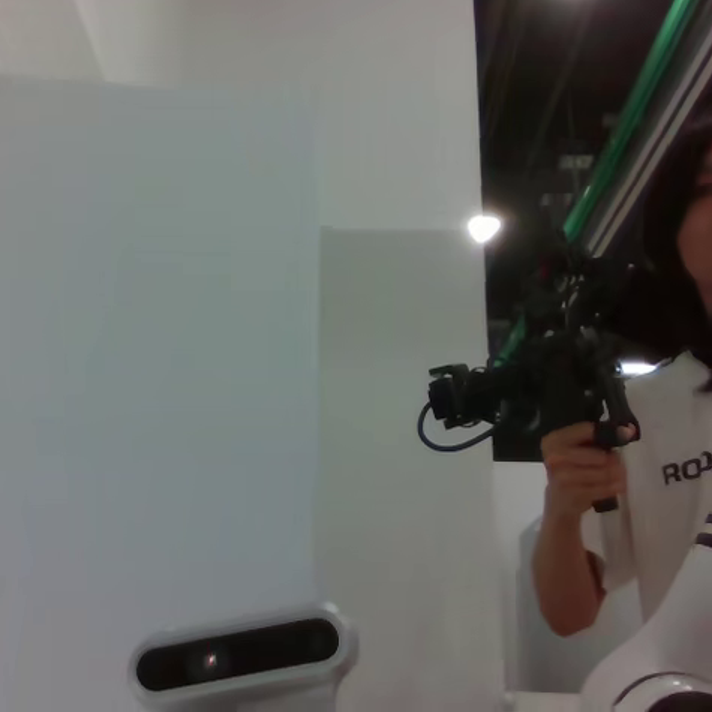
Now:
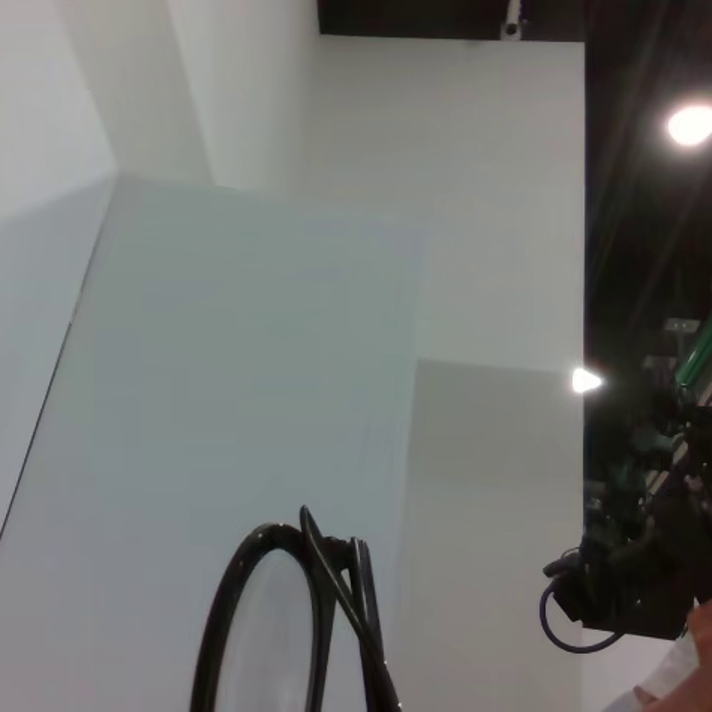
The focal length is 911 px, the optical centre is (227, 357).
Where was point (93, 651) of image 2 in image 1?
[31, 568]
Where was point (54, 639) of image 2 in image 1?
out of view
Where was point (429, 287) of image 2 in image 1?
[329, 154]
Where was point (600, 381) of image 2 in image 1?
[499, 225]
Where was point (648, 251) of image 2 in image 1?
[540, 90]
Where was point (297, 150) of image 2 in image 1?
[183, 18]
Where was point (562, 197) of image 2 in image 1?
[454, 48]
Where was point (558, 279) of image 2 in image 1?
[454, 135]
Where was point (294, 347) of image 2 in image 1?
[198, 247]
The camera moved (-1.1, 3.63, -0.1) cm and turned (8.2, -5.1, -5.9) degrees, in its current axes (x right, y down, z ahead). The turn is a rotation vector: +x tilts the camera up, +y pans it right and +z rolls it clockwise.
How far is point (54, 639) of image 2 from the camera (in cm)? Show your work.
Match in image 1: out of view, so can't triangulate
Depth by eye ≈ 87.2 cm
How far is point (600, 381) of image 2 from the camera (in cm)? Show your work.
Match in image 1: (499, 225)
Lens distortion: small
Without the rotation = (499, 225) rotated by (-8.2, 5.1, 5.9) degrees = (593, 388)
Shift in x = 593 - 600 = -7 px, too small to triangulate
Depth by eye ≈ 485.6 cm
